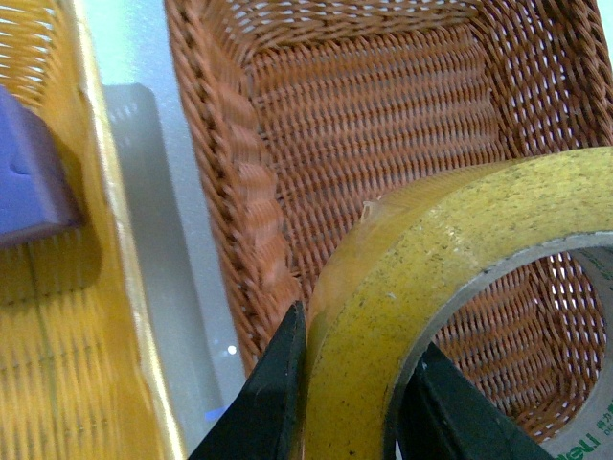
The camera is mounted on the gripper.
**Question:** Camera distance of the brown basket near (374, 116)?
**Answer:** 0.248 meters.

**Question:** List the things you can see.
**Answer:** Roll of tape, brown basket, yellowish basket, purple block, black gripper fingers, pale grey surface

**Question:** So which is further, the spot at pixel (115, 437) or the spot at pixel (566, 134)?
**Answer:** The spot at pixel (566, 134).

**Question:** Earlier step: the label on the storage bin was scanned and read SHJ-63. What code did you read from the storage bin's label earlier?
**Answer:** The label on the storage bin read SHJ-63.

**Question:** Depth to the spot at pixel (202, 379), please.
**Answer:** 0.219 meters.

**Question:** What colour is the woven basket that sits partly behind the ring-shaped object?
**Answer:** It is brown.

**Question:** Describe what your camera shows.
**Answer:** Your black gripper fingers are at the bottom, with a large yellowish ring that looks like a roll of tape close to the camera. Behind it is an empty-looking brown woven basket, and on the left is a yellowish basket with a purple block-like object in it. A pale grey surface shows between the baskets.

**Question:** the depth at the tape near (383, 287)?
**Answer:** 0.067 meters.

